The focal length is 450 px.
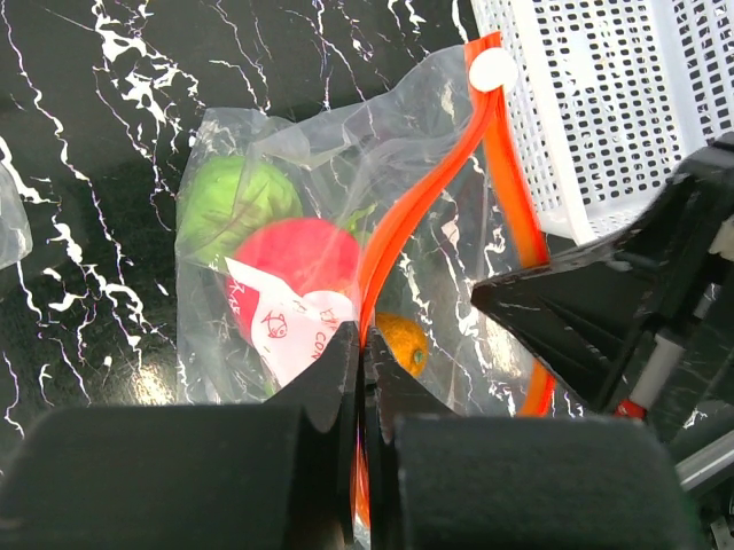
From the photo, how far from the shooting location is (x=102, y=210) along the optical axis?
30.3 centimetres

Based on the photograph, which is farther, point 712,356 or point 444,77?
point 444,77

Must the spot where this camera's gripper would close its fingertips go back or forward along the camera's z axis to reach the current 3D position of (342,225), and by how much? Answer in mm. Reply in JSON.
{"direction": "forward", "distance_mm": 176}

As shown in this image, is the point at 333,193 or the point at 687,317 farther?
the point at 333,193

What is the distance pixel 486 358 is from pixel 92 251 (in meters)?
0.304

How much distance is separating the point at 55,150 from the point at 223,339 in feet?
0.554

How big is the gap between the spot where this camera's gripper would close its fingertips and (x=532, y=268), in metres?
0.088

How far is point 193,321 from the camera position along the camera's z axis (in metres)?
0.312

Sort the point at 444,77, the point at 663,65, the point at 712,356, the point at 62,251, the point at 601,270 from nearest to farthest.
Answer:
the point at 712,356
the point at 601,270
the point at 62,251
the point at 444,77
the point at 663,65

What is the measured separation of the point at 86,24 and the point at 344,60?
0.180 meters

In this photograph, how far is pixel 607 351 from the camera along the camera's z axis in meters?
0.171

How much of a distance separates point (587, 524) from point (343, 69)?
36.6 centimetres

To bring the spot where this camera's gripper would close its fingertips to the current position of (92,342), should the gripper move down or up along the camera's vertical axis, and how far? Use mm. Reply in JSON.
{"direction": "down", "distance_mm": 23}

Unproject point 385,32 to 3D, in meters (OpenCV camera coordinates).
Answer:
(0.014, -0.198, 0.356)

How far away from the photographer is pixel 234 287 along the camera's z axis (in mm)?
312

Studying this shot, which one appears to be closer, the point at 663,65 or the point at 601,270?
the point at 601,270

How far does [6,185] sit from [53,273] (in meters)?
0.064

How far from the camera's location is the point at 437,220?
361 mm

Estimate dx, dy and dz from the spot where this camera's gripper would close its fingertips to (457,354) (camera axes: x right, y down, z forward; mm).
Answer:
(73, 42, 213)

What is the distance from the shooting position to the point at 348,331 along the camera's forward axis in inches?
5.28

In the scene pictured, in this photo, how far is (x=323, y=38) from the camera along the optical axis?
344 mm

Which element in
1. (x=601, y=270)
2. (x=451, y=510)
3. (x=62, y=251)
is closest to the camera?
(x=451, y=510)

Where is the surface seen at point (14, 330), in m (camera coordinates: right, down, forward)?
(-0.230, 0.033, 0.288)

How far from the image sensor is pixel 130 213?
0.307 metres

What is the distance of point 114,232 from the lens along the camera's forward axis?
0.997ft

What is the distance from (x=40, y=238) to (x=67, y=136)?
7.1cm

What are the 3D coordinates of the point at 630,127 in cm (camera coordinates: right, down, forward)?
(24.2, -14.0, 41.0)
